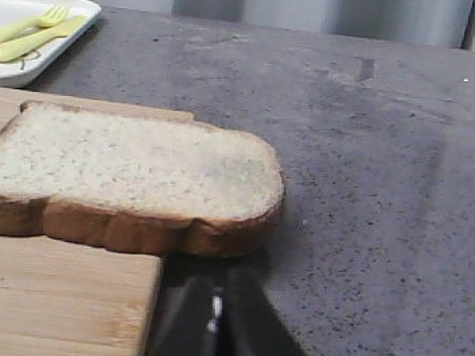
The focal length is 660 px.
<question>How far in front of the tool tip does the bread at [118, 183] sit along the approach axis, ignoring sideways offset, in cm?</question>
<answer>16.3 cm</answer>
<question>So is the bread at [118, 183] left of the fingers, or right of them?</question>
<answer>Left</answer>
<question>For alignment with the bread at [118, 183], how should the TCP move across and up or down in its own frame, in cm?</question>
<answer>Left by 4.6 cm; down by 4.6 cm</answer>
